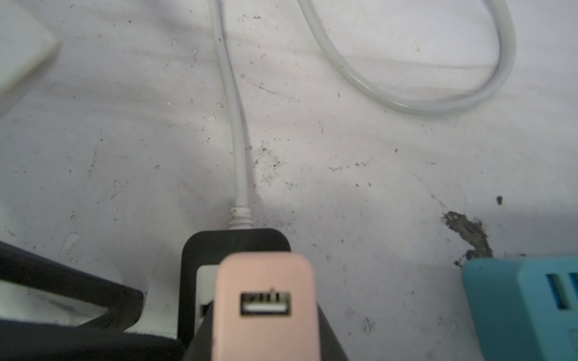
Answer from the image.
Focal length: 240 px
Which is further off, the surface at (x=441, y=343) or the surface at (x=279, y=246)?
The surface at (x=441, y=343).
Between the surface at (x=2, y=228) and the surface at (x=456, y=65), how far is it in inches?
Approximately 12.1 inches.
Looking at this photo, is the surface at (x=400, y=289) or the surface at (x=352, y=127) farther from where the picture was taken?
The surface at (x=352, y=127).
